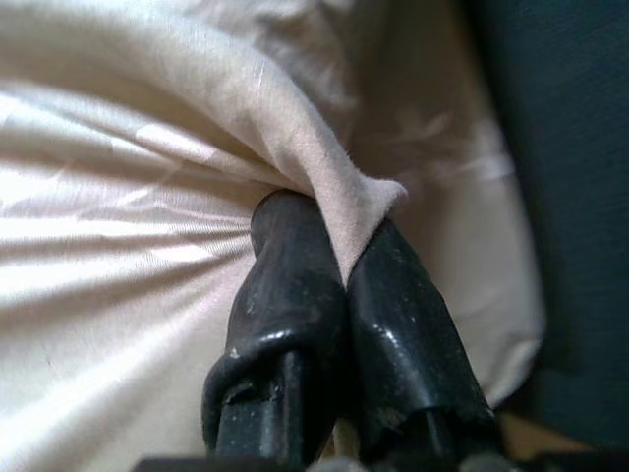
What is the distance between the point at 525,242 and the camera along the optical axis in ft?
0.850

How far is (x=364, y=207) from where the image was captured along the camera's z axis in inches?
2.54

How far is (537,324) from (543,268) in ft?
0.135

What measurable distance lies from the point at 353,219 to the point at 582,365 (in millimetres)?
256

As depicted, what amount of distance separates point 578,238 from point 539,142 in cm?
6.1

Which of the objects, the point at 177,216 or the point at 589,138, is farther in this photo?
the point at 589,138

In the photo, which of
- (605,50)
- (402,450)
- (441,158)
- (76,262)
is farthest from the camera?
(441,158)

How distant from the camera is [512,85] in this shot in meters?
0.242

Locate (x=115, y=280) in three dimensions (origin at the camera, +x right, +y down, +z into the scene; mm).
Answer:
(-51, 13, 102)

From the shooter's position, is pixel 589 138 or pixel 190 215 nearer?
pixel 190 215

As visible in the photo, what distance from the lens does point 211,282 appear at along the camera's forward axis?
0.337ft

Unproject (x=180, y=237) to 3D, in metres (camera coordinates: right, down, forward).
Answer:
(-0.034, 0.002, 0.102)

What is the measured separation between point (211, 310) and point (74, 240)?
1.55 inches

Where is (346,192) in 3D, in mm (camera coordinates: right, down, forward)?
(6, -6, 65)

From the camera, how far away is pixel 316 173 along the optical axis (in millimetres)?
66

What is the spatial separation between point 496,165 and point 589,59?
0.262 feet

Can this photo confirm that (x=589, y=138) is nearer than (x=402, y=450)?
No

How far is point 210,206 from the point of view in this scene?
0.331 ft

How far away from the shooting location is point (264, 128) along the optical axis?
0.074 metres

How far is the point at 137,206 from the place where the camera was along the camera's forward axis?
0.334 feet

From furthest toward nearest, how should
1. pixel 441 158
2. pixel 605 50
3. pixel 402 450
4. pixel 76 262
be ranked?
pixel 441 158 → pixel 605 50 → pixel 76 262 → pixel 402 450

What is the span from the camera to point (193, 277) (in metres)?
0.103

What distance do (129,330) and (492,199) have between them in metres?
0.241
